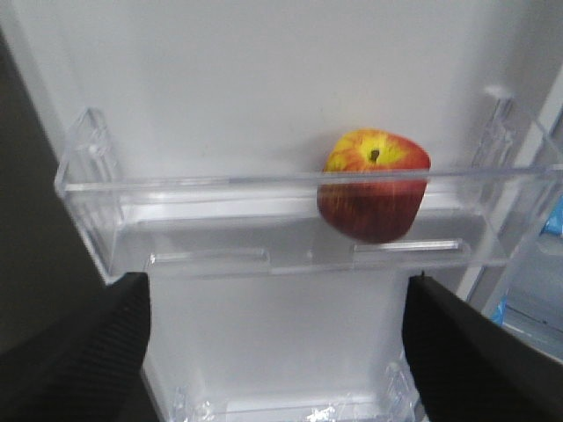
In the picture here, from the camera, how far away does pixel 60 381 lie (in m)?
0.071

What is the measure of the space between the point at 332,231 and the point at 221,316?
205 millimetres

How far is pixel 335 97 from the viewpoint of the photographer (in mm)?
297

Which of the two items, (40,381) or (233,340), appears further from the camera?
(233,340)

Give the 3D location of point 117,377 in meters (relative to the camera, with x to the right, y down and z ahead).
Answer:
(-0.035, 0.039, 0.094)

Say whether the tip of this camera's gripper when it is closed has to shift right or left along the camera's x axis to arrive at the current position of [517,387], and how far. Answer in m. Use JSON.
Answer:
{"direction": "right", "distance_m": 0.037}

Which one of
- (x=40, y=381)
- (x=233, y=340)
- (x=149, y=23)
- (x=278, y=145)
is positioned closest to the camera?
(x=40, y=381)

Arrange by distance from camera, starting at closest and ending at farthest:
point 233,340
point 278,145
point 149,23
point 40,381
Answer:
point 40,381
point 149,23
point 278,145
point 233,340

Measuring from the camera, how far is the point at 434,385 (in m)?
0.099

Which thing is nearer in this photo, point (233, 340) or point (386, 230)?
point (386, 230)

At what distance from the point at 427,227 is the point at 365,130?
8.4 centimetres

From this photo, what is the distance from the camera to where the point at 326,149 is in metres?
0.323

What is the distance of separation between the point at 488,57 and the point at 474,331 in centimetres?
25.3

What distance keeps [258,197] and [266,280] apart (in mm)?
166

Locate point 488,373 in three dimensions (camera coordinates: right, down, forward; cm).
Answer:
(3.6, 3.1, 7.7)

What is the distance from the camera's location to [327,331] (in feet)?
1.654

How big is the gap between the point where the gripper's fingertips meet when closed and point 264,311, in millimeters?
357

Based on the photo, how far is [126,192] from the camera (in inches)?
10.03

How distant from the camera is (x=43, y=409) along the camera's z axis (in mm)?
65

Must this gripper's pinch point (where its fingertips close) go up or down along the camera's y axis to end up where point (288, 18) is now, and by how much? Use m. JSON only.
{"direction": "up", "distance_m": 0.138}

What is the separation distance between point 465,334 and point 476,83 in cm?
25.7

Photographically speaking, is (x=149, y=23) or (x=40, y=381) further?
(x=149, y=23)

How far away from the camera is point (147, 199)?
10.62 inches

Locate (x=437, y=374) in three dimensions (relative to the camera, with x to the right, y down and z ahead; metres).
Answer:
(0.035, 0.039, 0.097)

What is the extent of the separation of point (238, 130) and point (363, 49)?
0.099m

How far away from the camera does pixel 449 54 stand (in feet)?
0.935

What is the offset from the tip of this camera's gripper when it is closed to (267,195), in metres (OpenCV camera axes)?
(-0.008, -0.031, 0.169)
